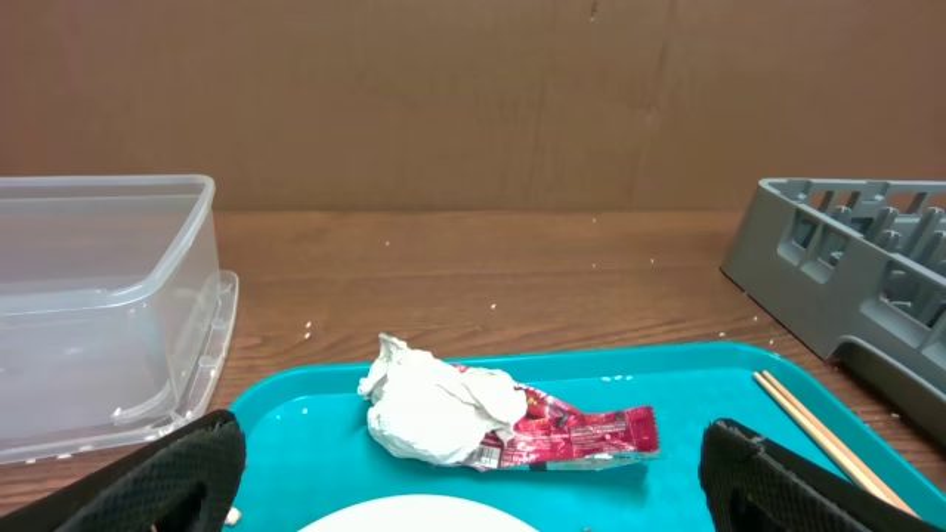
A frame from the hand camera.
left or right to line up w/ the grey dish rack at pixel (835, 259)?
right

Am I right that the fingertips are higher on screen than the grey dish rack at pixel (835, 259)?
no

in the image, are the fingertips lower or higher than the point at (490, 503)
higher

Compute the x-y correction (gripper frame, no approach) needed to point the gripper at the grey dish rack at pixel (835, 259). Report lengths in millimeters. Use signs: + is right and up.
[309, -100]

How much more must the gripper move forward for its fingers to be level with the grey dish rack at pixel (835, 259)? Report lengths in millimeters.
299

